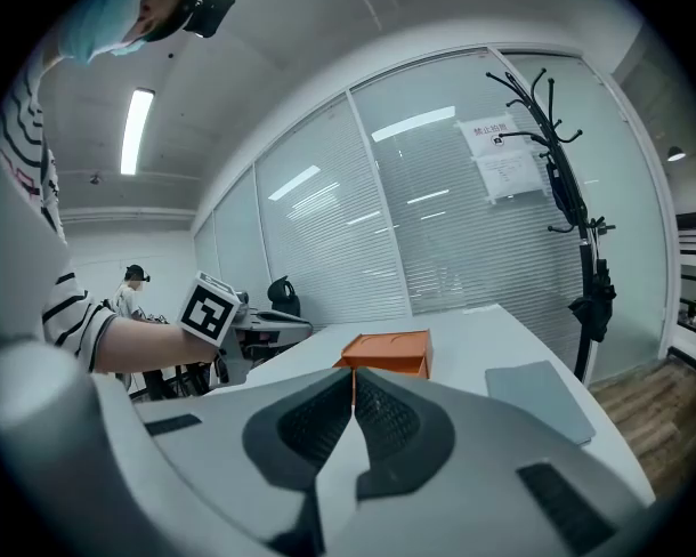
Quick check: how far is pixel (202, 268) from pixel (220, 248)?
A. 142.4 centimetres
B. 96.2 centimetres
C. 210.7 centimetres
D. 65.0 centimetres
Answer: B
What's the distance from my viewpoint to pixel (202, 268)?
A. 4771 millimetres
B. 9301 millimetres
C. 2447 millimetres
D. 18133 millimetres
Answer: C
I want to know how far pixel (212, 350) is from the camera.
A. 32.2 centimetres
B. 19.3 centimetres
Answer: B
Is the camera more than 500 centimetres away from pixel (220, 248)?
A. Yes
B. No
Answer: B
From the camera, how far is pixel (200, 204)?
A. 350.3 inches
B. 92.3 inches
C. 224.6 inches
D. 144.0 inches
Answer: B
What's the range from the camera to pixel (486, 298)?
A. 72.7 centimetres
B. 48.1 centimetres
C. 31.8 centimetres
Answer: A
